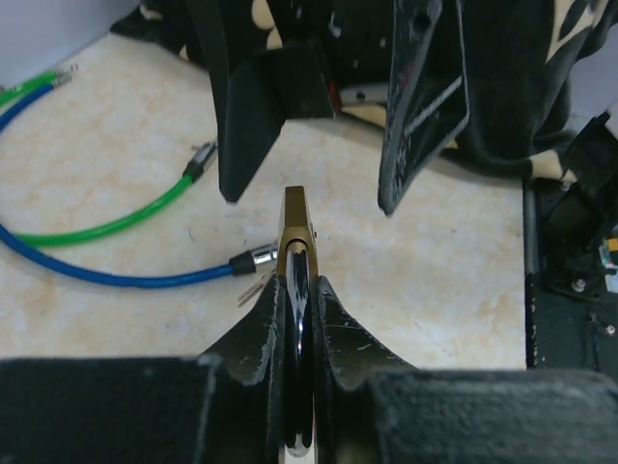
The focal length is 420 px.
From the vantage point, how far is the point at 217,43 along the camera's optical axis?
8.88 inches

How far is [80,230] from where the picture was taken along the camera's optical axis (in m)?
0.433

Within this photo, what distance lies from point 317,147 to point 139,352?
348 millimetres

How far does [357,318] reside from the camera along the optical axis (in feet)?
1.350

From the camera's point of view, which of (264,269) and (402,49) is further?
(264,269)

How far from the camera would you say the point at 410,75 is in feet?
0.578

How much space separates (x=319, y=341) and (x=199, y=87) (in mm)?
621

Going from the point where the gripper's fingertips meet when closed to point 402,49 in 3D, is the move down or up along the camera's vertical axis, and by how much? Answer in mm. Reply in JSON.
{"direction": "up", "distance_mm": 97}

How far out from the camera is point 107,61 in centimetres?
64.8

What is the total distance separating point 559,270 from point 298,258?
0.437 metres

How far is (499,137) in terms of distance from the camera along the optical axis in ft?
1.793

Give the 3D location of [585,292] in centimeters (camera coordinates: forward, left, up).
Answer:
(45.8, -30.2, -6.6)

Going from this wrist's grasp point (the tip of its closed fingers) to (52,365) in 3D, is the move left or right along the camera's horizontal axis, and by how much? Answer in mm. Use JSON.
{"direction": "left", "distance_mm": 18}

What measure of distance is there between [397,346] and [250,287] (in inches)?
6.02

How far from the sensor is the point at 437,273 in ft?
1.514

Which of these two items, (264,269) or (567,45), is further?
(567,45)

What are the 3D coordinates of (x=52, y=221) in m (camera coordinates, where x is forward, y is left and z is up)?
(0.435, 0.273, 0.011)

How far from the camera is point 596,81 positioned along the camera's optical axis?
26.52 inches

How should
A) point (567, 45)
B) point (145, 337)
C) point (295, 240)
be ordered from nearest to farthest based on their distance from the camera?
point (295, 240), point (145, 337), point (567, 45)

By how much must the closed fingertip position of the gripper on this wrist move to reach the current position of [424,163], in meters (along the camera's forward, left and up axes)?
(0.055, -0.059, 0.052)

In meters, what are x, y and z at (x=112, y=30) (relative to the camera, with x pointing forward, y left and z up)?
(0.707, 0.340, 0.347)

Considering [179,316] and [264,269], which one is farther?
[264,269]

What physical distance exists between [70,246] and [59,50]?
40.7cm

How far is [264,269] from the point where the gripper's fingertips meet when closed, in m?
0.280

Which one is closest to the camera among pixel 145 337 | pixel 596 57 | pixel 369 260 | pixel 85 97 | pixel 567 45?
pixel 145 337

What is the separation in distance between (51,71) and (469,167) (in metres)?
0.641

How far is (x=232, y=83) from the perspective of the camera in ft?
0.748
